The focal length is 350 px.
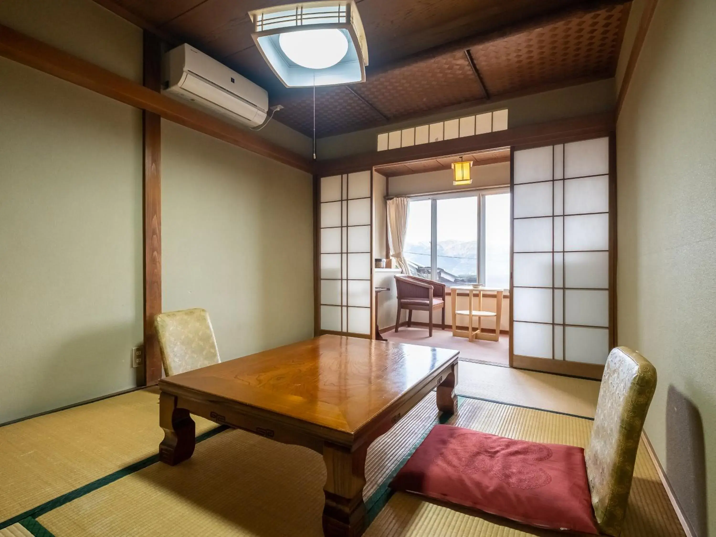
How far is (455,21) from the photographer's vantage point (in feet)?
8.11

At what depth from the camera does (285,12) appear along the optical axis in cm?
138

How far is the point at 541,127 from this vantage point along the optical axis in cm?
321

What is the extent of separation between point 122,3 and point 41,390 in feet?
8.38

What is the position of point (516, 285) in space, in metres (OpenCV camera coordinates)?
(1.53, 0.16, 3.42)

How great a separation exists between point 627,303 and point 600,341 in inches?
29.0

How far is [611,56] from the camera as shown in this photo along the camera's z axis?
2777 mm

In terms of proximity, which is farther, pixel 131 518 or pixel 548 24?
pixel 548 24

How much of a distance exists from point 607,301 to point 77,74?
423 cm

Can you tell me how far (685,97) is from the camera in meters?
1.27

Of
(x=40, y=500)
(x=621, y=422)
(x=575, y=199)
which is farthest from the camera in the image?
(x=575, y=199)

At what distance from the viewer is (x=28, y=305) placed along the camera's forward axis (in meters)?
2.08

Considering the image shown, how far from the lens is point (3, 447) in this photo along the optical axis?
1.72 meters

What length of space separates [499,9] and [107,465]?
341 centimetres

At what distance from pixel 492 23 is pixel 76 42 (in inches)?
109

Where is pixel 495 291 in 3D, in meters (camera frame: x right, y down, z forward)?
(1.86, 0.31, 4.79)

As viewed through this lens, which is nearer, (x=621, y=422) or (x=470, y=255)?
(x=621, y=422)

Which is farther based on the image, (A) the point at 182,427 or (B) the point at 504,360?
(B) the point at 504,360

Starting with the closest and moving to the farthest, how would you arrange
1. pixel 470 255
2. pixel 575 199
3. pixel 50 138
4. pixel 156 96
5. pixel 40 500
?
1. pixel 40 500
2. pixel 50 138
3. pixel 156 96
4. pixel 575 199
5. pixel 470 255

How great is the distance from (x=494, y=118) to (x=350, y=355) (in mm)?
2838

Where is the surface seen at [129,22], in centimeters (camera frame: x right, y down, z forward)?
(-165, -177, 255)

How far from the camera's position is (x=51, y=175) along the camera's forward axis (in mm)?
2172

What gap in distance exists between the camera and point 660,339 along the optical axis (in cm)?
162
